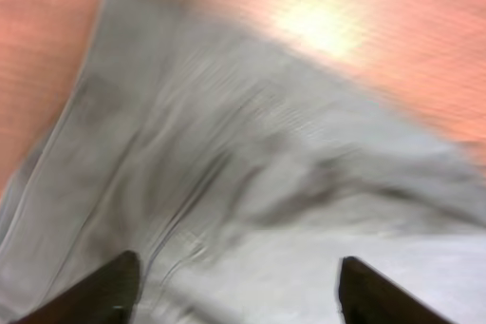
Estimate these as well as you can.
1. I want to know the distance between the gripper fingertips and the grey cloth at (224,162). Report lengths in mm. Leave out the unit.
135
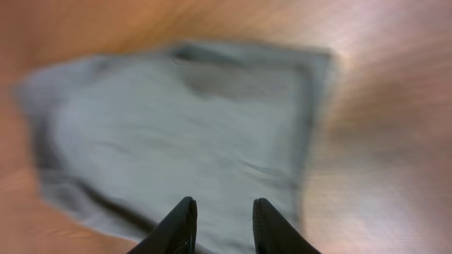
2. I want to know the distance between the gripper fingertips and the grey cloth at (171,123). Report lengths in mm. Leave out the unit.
202
